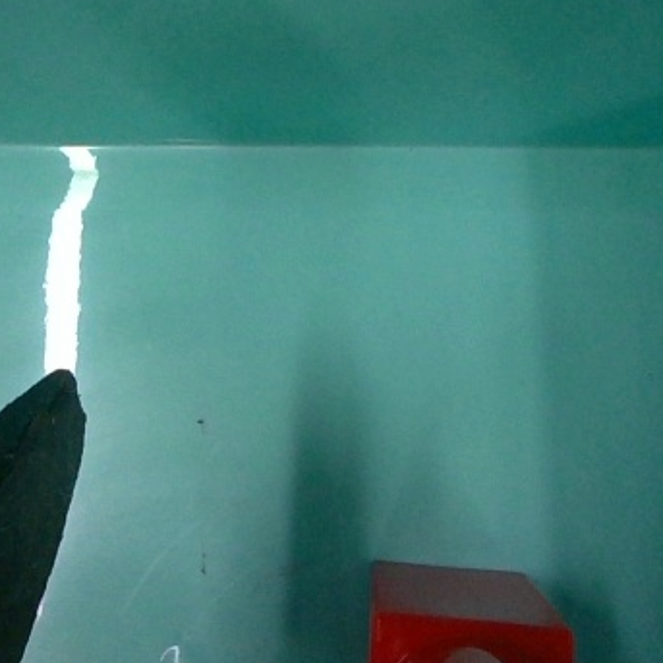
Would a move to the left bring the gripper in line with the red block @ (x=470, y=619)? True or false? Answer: False
